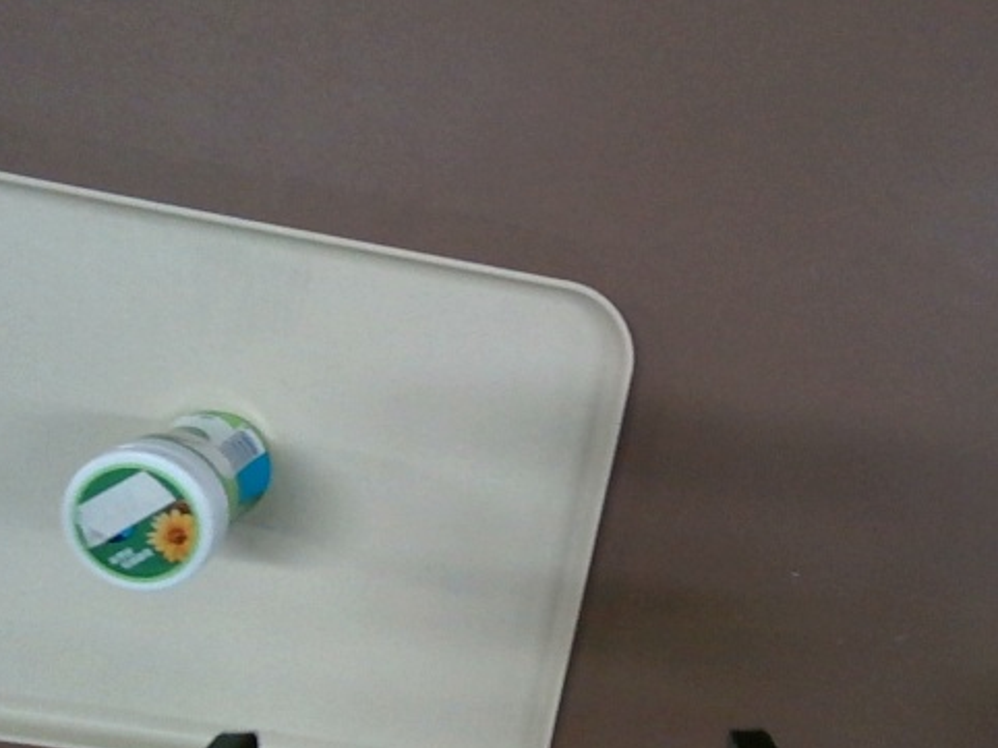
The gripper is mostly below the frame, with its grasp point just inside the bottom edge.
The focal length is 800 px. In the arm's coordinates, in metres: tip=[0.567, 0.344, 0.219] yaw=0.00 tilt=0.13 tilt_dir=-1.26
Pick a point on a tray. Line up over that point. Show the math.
Tray: pixel (479, 649)
Going straight down, the gripper lands at: (509, 458)
Offset right in the picture ~ -0.019 m
Offset up in the picture ~ -0.098 m
Picture right, in the arm's axes = (cos(yaw), sin(yaw)) = (cos(0.00), sin(0.00)) = (1.000, 0.000)
Picture up, in the arm's axes = (-sin(yaw), cos(yaw)) = (0.000, 1.000)
Move = offset right * picture right + offset up * picture up = -0.019 * (1.000, 0.000) + (-0.098) * (0.000, 1.000) = (-0.019, -0.098) m
Goal = tip + move = (0.567, 0.344) + (-0.019, -0.098) = (0.548, 0.246) m
Distance to move = sqrt((-0.019)**2 + (-0.098)**2) = 0.100 m
Lined up before the move (within 0.02 m)? 0.100 >= 0.02, so no
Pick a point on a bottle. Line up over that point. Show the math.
Bottle: pixel (152, 510)
Going straight down, the gripper lands at: (509, 458)
Offset right in the picture ~ -0.129 m
Offset up in the picture ~ 0.006 m (as if seen from straight overhead; perspective puts the point's pixel below the landing spot)
Picture right, in the arm's axes = (cos(yaw), sin(yaw)) = (cos(0.00), sin(0.00)) = (1.000, 0.000)
Picture up, in the arm's axes = (-sin(yaw), cos(yaw)) = (0.000, 1.000)
Move = offset right * picture right + offset up * picture up = -0.129 * (1.000, 0.000) + 0.006 * (0.000, 1.000) = (-0.129, 0.006) m
Goal = tip + move = (0.567, 0.344) + (-0.129, 0.006) = (0.438, 0.350) m
Distance to move = sqrt((-0.129)**2 + 0.006**2) = 0.129 m
Lined up before the move (within 0.02 m)? 0.129 >= 0.02, so no
